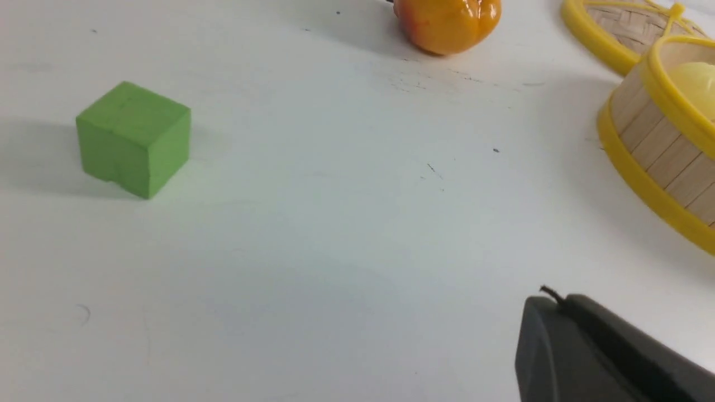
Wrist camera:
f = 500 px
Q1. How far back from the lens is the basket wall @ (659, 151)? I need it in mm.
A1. 348

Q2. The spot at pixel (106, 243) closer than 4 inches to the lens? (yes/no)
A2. no

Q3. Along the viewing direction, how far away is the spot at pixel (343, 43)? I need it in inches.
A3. 15.1

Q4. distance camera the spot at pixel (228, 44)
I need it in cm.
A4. 34.5

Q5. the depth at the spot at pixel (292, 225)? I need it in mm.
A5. 255

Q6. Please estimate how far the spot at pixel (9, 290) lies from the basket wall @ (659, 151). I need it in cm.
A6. 38.0

